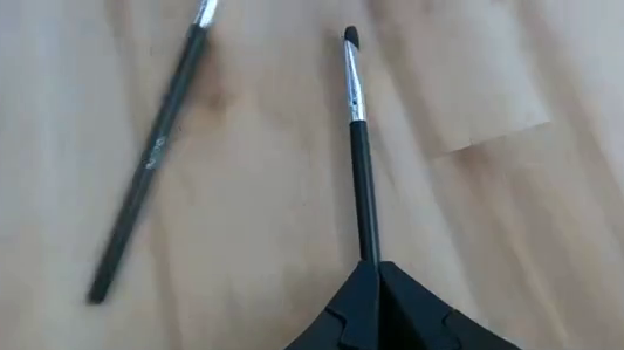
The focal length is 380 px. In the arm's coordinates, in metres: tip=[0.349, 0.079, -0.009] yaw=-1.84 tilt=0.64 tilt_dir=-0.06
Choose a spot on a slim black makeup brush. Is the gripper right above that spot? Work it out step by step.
Slim black makeup brush: at (357, 152)
Where the gripper would land: (382, 276)
Gap right in the image ≈ -0.006 m
Gap up in the image ≈ 0.037 m
Image right, in the arm's axes = (cos(yaw), sin(yaw)) = (cos(-1.84), sin(-1.84)) = (-0.266, -0.964)
Image up, in the arm's axes = (-sin(yaw), cos(yaw)) = (0.964, -0.266)
Move = gap right × image right + gap up × image up = -0.006 × (-0.266, -0.964) + 0.037 × (0.964, -0.266) = (0.037, -0.004) m
Target = tip + move = (0.349, 0.079) + (0.037, -0.004) = (0.386, 0.075) m
Distance to move = √(0.037² + (-0.004)²) = 0.037 m
Lined up (within 0.02 m)? 0.037 ≥ 0.02, so no
